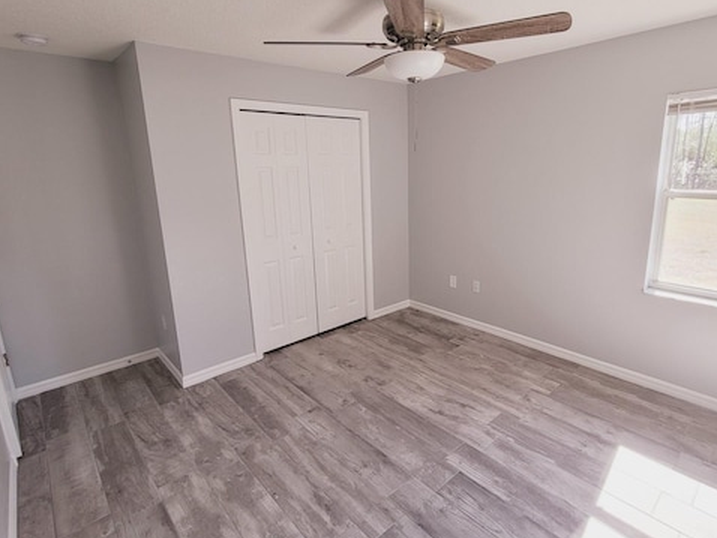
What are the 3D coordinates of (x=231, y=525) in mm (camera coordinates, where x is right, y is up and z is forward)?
(-563, -1169, 1912)

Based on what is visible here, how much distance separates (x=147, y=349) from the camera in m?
3.57

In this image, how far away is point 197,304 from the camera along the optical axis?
3028 millimetres

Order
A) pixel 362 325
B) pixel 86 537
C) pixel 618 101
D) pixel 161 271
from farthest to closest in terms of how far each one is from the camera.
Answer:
pixel 362 325 → pixel 161 271 → pixel 618 101 → pixel 86 537

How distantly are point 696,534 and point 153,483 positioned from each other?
2.61 m

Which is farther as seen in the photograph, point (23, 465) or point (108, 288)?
point (108, 288)

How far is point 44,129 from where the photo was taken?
2.87 metres

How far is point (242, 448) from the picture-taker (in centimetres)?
240

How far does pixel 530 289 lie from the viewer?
3.22 m

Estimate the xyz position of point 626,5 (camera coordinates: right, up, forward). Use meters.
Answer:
(1.43, 1.41, 1.84)

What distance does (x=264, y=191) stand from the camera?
3.21 meters

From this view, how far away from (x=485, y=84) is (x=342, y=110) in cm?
128

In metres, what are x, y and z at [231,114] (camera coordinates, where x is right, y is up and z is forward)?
(-0.92, 1.16, 2.90)

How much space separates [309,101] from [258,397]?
2.39m

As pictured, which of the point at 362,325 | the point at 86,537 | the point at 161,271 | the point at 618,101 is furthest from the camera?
the point at 362,325

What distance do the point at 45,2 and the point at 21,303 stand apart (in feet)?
6.74

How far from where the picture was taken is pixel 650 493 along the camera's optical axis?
1832 millimetres

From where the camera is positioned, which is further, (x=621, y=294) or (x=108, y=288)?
(x=108, y=288)

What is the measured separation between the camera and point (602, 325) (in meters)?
2.80

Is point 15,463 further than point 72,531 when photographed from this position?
Yes

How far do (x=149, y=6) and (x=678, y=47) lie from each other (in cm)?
299

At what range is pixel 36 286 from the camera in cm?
304

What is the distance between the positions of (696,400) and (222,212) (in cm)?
358
